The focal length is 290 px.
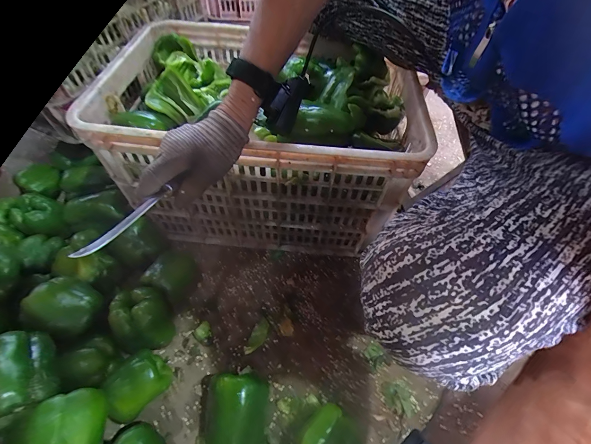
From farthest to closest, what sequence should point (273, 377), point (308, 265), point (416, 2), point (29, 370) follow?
point (308, 265)
point (273, 377)
point (416, 2)
point (29, 370)

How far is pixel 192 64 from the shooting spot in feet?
2.02

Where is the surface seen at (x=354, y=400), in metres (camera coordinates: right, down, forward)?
(0.096, 0.290, 0.473)

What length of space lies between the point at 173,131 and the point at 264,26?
0.508 ft

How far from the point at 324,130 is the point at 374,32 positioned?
0.634ft

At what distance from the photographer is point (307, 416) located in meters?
0.46

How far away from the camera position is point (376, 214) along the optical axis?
497 millimetres

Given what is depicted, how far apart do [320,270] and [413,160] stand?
29.4 centimetres

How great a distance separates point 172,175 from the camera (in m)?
0.32

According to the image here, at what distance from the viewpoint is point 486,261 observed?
0.15 metres

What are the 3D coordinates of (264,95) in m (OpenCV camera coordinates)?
(-0.037, -0.152, 0.350)

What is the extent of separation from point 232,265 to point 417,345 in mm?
478

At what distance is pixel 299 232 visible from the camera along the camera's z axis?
1.903 feet

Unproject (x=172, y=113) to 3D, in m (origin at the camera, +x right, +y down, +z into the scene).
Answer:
(-0.221, -0.195, 0.525)

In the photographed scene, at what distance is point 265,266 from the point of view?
597mm

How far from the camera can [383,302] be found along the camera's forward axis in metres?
0.18

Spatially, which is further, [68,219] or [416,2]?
[68,219]

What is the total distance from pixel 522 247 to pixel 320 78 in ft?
1.58

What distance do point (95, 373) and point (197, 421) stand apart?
166 mm

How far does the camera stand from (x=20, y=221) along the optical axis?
1.760 ft

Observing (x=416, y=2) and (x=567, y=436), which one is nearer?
(x=567, y=436)

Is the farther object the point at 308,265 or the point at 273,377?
the point at 308,265

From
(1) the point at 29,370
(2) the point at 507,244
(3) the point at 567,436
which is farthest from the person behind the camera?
(1) the point at 29,370
